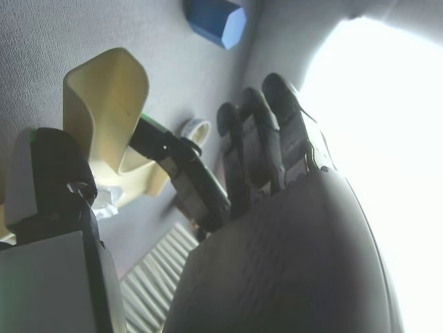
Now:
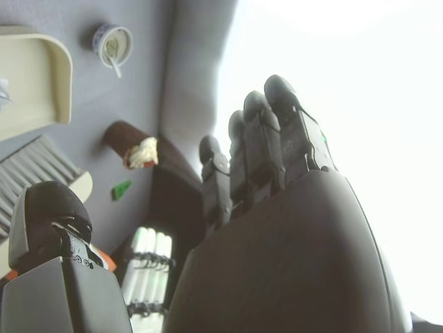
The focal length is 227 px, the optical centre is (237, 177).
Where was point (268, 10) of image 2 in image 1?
[327, 98]
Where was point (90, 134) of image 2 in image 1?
[164, 200]
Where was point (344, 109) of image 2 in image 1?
[402, 179]
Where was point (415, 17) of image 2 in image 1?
out of view
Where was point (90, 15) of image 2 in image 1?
[183, 115]
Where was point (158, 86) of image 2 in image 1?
[218, 152]
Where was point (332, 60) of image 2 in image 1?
[390, 139]
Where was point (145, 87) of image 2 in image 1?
[209, 155]
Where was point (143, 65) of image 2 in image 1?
[211, 140]
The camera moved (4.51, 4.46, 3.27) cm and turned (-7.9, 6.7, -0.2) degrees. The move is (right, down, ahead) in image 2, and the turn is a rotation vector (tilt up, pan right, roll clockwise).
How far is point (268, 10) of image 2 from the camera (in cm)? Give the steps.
Same point in image 1: (327, 98)
Lens distortion: small
With the camera's turn undone = (327, 98) rotated by (7.9, -6.7, 0.2) degrees = (302, 65)
Parallax in y = 65 - 10 = 55 px
Pixels from centre = 65 - 177 = -112 px
Depth = (focal length * move down - pixels from centre * move ahead) / parallax = (227 * 4.46 - (-112) * 3.27) / 55 = (1012.42 - (-366.24)) / 55 = 1378.66 / 55 = 25.1 cm
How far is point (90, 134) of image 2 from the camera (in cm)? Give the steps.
Same point in image 1: (164, 200)
Lens distortion: small
With the camera's turn undone = (164, 200) rotated by (7.9, -6.7, 0.2) degrees = (134, 169)
Parallax in x = 134 - 90 = 44 px
Pixels from centre = 134 - 237 = -103 px
Depth = (focal length * move right - pixels from centre * move ahead) / parallax = (227 * 4.51 - (-103) * 3.27) / 44 = (1023.77 - (-336.81)) / 44 = 1360.58 / 44 = 30.9 cm
